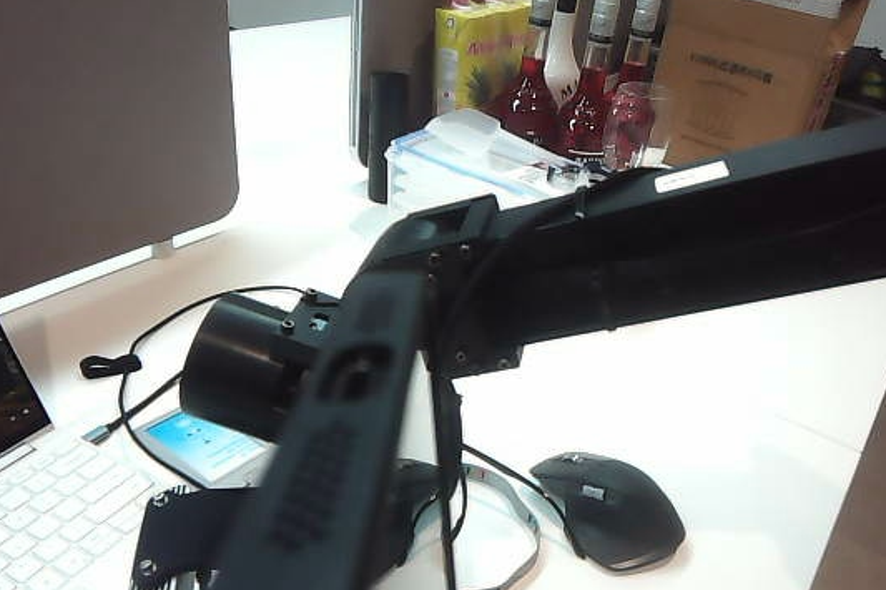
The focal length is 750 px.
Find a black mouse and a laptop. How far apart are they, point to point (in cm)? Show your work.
Black mouse: pixel (625, 524), depth ≈ 53.7 cm
Laptop: pixel (39, 511), depth ≈ 50.8 cm
Offset in the image plane ≈ 39.9 cm
Depth offset = 53.7 − 50.8 = 2.9 cm
Total distance = √(offset in the image plane² + depth offset²) = √(39.9² + 2.9²) = 40.0 cm
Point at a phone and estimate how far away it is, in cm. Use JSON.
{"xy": [215, 454], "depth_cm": 57.8}
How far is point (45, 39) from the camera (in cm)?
61.2
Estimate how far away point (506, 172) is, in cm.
84.1
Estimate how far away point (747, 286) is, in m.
0.28
